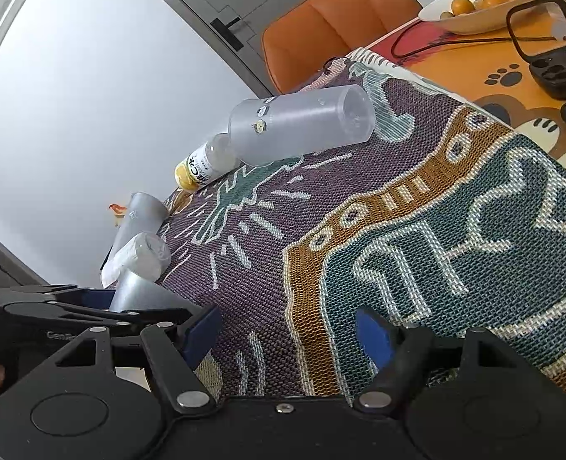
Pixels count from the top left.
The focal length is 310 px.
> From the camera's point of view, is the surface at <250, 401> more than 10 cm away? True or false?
false
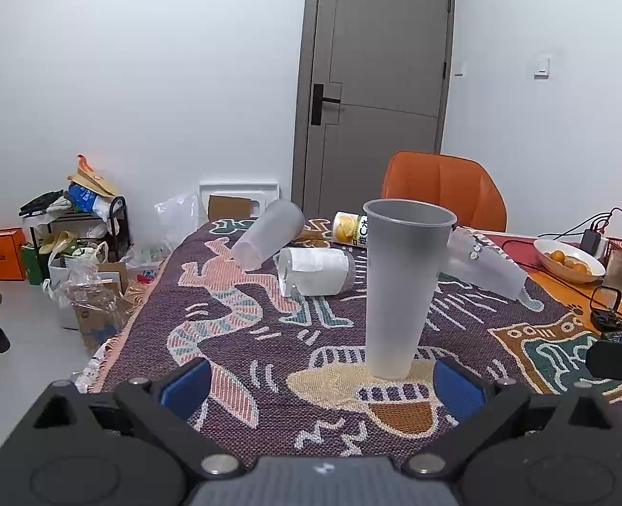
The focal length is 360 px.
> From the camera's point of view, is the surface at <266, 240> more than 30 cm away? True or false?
true
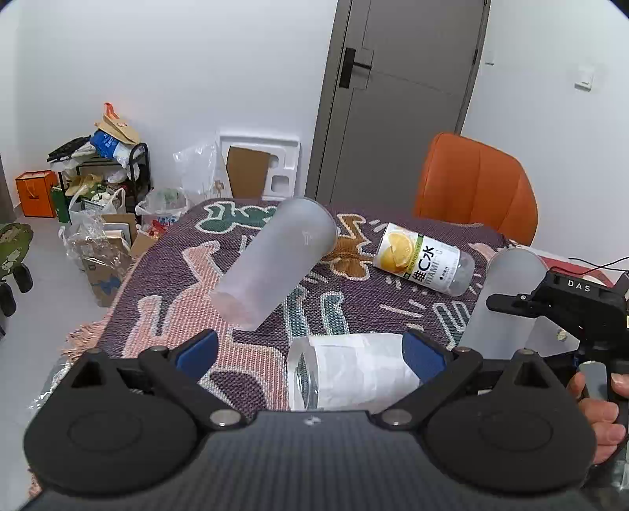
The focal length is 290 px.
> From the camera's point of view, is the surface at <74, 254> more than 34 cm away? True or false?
true
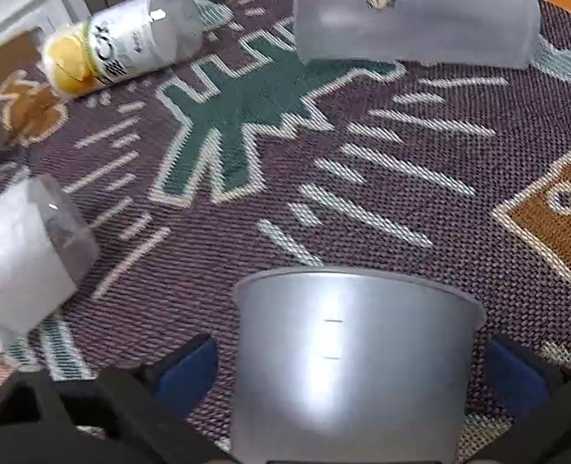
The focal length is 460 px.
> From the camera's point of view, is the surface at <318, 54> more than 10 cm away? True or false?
true
